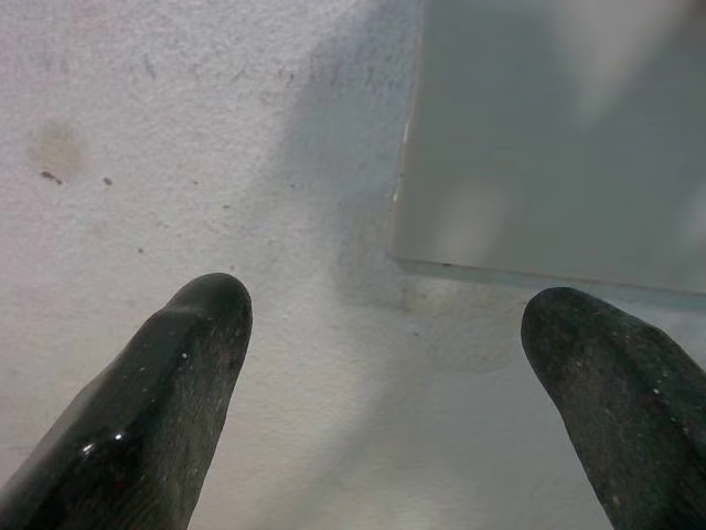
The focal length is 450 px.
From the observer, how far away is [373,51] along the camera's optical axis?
152 mm

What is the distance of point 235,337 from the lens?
0.288 ft

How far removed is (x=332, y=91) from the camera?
0.158 metres

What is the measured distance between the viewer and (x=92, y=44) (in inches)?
6.30

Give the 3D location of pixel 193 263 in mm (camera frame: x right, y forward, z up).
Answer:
(-73, 194, -1)

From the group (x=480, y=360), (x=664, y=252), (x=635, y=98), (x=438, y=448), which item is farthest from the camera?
(x=438, y=448)

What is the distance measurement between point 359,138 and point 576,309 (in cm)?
10.5

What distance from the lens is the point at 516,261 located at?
0.176 m

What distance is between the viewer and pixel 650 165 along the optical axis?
155mm

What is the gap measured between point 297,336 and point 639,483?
15.6cm

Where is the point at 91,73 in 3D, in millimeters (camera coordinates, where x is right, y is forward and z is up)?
(-101, 164, 70)

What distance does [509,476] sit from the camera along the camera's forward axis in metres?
0.229

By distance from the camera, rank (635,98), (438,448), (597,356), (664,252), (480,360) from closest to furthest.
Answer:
(597,356)
(635,98)
(664,252)
(480,360)
(438,448)

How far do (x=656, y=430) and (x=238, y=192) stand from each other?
0.512ft

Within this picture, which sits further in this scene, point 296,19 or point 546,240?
point 546,240

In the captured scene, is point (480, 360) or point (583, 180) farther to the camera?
point (480, 360)

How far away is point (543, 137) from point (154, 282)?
172mm

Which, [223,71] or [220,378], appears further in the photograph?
[223,71]

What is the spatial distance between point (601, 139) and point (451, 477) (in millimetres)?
180

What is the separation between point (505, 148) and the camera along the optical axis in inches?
6.23

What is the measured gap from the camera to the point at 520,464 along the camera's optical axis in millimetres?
225

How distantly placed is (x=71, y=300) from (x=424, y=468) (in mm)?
196

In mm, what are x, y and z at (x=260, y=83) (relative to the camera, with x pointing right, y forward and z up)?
(-36, 160, 64)
